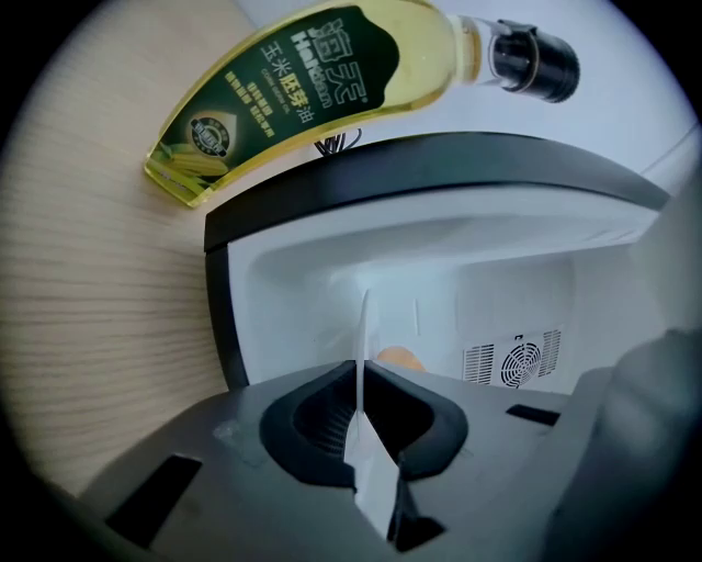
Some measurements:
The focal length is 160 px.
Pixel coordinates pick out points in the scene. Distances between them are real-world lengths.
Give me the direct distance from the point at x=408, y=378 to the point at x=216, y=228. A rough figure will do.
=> 0.12 m
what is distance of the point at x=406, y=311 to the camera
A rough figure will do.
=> 0.23 m
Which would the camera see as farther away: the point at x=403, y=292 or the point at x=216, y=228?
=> the point at x=403, y=292
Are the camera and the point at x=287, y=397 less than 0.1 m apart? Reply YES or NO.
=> YES
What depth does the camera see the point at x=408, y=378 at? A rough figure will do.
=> 0.08 m
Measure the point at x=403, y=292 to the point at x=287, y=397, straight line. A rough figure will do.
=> 0.20 m
